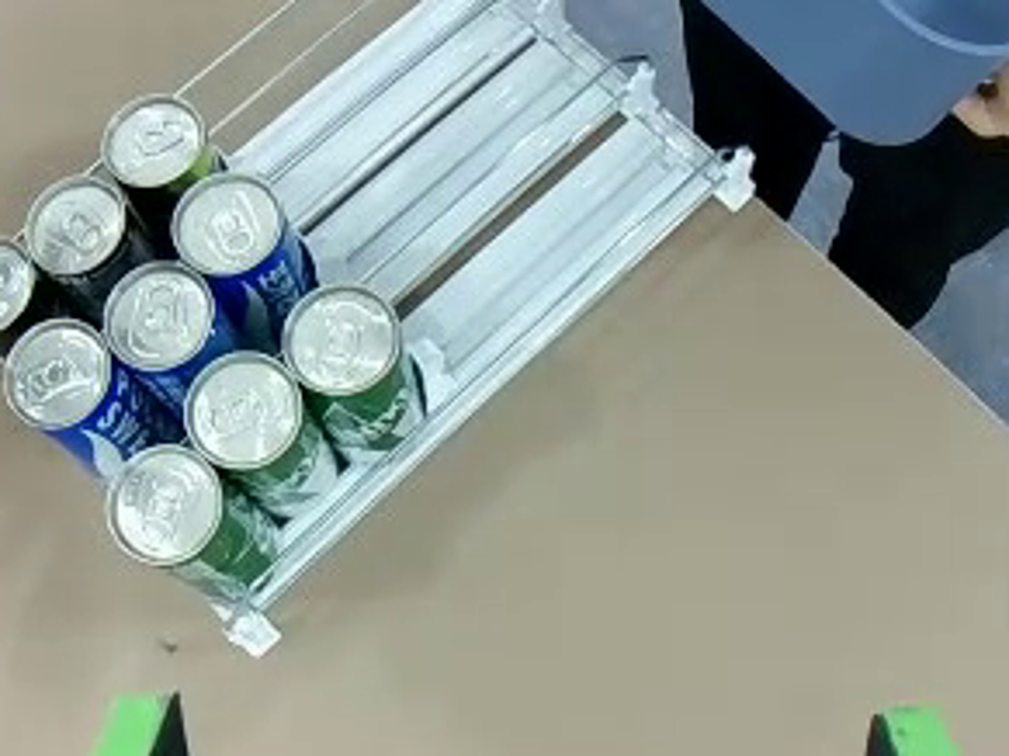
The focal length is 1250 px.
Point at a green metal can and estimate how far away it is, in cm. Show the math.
Position in the image: (247, 421)
Endpoints: (229, 469), (300, 398)
Size in the image = √((300 − 229)² + (469 − 398)²) = 100 px
Real size ≈ 4.3 cm
Depth = focal length × real size ÷ size in the image = 1250 × 4.3 ÷ 100 = 53.8 cm
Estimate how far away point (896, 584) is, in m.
0.64
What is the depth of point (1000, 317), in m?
1.62
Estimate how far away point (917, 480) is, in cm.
65.3
